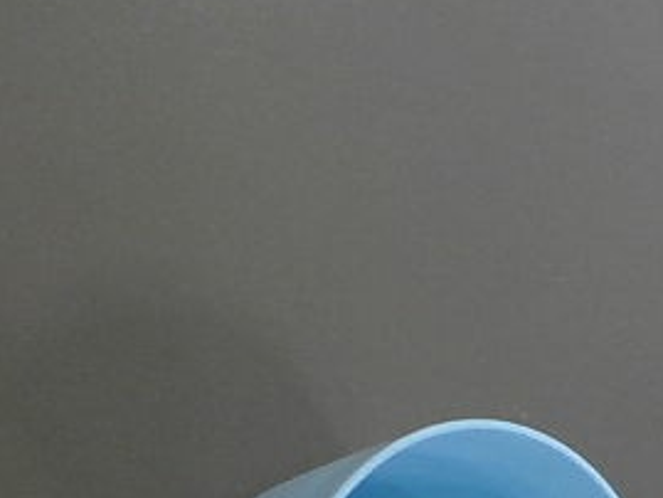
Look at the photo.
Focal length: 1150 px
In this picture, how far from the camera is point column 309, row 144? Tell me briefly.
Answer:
Maybe 30.0 cm.
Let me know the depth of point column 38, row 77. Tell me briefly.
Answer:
Its depth is about 27.5 cm.
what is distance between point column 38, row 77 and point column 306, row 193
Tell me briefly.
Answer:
~7.1 cm
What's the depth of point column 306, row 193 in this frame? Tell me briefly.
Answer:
Around 29.7 cm.
